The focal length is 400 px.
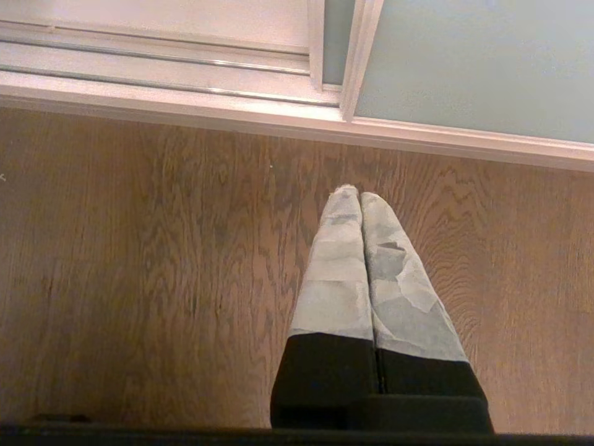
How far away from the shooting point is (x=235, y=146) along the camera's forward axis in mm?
637

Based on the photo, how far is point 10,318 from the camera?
62.7cm

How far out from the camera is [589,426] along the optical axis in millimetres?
592

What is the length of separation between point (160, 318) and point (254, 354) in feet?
0.507

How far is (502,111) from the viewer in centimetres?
46.2

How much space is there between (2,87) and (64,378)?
1.434 ft

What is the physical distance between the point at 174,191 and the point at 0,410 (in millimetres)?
416

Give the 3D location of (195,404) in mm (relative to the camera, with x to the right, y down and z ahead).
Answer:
(-153, 275, 610)

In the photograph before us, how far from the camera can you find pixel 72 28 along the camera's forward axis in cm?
58.1

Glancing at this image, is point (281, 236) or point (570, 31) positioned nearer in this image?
point (570, 31)

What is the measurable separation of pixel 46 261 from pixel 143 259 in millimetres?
149

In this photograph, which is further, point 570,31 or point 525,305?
point 525,305

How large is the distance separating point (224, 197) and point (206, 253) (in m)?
0.091

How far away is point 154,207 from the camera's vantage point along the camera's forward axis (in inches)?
24.95

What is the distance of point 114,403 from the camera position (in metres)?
0.614

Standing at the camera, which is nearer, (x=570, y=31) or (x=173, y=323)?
(x=570, y=31)

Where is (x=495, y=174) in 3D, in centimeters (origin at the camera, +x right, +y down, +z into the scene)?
(32.7, -8.0, 63.4)

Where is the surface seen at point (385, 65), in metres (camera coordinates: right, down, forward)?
(0.088, -0.156, 0.389)

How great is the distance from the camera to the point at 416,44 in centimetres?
34.2

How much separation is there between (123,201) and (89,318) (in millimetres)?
186

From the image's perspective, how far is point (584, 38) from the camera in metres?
0.303
